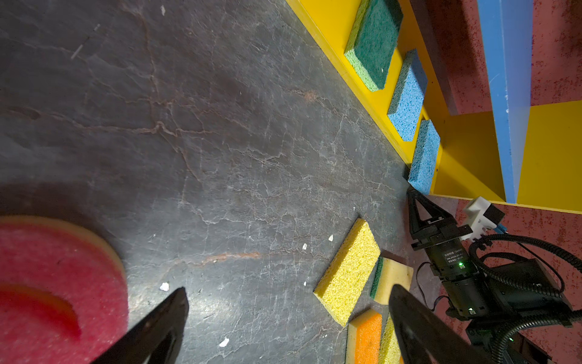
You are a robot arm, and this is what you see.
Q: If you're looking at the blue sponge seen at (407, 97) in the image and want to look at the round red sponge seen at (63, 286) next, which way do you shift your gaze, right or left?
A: Left
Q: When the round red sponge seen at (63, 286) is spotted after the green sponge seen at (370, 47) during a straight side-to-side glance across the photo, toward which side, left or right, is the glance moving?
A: Left
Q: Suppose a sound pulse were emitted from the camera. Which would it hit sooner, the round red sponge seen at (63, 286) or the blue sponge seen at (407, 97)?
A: The round red sponge
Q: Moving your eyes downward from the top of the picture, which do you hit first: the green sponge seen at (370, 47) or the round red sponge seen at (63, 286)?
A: The green sponge
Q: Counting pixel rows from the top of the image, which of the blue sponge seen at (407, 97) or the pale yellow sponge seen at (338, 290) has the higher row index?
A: The pale yellow sponge
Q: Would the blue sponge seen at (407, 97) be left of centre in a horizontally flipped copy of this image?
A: Yes
